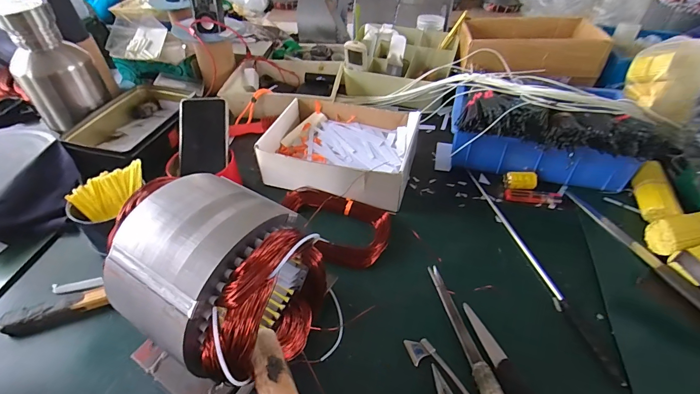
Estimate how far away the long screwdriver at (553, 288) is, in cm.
48.8
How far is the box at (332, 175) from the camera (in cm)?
60.8
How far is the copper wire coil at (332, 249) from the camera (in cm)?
52.6
